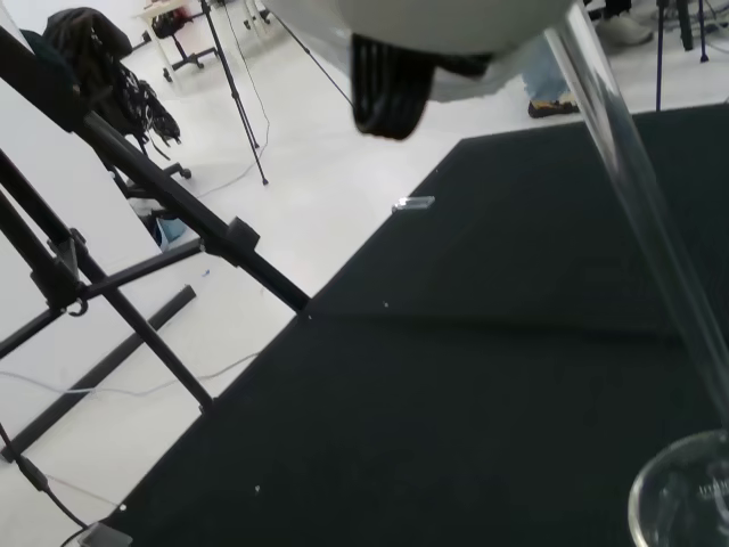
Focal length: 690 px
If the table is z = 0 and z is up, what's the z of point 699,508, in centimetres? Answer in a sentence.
Relative to the table, the height of point 699,508 is 6.6 centimetres.
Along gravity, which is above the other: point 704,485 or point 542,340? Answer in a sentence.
The one that's higher is point 704,485.
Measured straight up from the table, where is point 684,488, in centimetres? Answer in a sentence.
Point 684,488 is 7.9 centimetres above the table.
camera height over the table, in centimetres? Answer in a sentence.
The camera is 29.7 centimetres above the table.
